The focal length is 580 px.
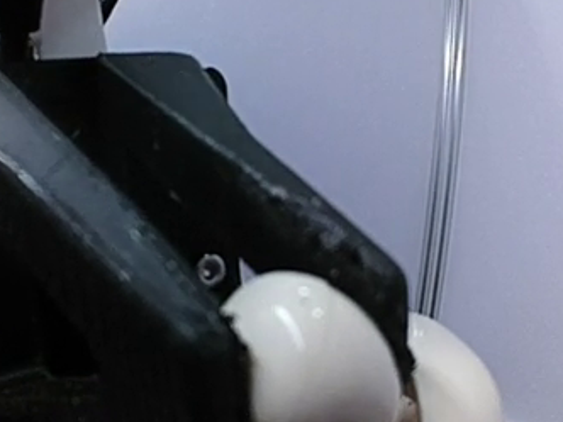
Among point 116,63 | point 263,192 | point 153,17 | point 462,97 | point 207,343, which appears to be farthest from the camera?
point 462,97

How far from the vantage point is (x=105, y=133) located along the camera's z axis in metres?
0.100

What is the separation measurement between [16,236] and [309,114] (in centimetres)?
79.1

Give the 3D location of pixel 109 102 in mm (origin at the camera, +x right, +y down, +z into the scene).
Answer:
(-30, -19, 97)

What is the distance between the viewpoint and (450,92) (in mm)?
923

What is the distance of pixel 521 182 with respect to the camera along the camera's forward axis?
79.9cm

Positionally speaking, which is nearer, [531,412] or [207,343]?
[207,343]

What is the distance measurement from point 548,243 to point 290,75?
1.437 ft

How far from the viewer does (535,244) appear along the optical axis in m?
0.772

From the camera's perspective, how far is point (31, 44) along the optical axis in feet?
0.359

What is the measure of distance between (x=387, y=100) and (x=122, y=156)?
0.831 m

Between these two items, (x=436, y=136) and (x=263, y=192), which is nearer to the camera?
(x=263, y=192)

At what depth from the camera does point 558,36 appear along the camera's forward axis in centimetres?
73.2

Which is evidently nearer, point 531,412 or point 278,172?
point 278,172

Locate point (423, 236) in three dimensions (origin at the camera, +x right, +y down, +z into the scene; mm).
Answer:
(239, 43, 954)

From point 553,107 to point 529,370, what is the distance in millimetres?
378

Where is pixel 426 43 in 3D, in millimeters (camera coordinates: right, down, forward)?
(240, -278, 906)

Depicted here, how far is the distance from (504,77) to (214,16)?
0.448m

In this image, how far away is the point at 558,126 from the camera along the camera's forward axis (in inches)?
28.95

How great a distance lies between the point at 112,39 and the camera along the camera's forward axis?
0.699 meters

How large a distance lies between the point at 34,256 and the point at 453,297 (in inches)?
36.72

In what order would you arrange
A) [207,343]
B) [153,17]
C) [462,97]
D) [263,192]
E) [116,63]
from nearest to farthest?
[207,343] → [263,192] → [116,63] → [153,17] → [462,97]

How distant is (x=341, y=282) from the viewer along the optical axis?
0.055m
